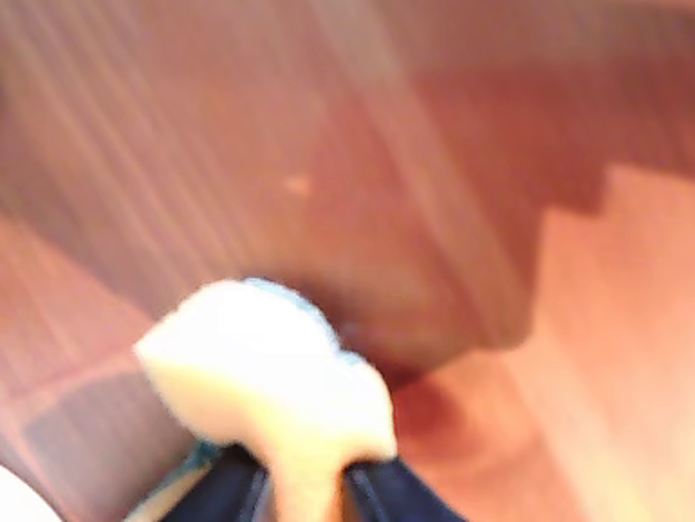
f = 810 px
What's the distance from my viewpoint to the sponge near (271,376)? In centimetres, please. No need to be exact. 10 cm.
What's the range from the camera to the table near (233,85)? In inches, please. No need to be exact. 5 in.
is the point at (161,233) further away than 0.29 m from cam No.
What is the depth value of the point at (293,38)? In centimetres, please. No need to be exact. 11 cm.
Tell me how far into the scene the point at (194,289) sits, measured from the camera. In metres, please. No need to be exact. 0.13 m.
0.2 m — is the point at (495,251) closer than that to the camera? Yes.
